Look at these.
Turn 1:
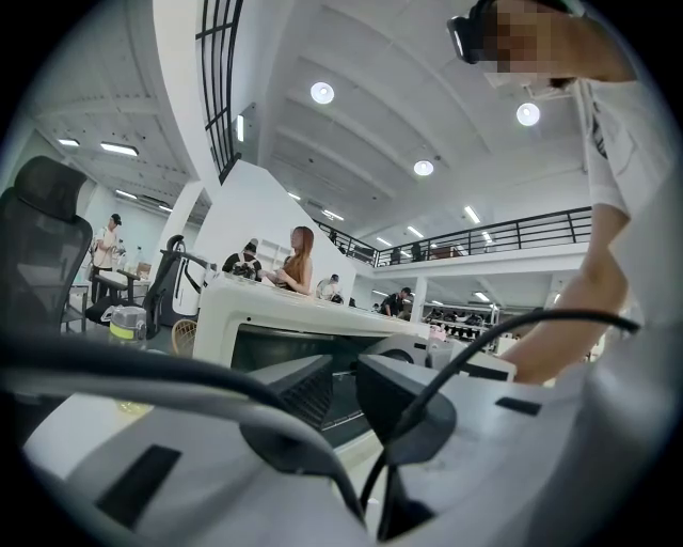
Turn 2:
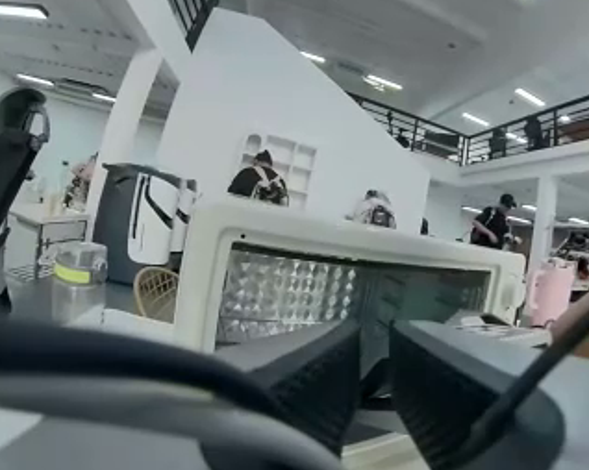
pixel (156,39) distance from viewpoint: 102 inches
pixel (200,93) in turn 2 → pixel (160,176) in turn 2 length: 65 inches
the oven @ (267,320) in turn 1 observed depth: 5 inches
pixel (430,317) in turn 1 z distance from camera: 157 inches
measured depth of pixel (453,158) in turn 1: 137 inches
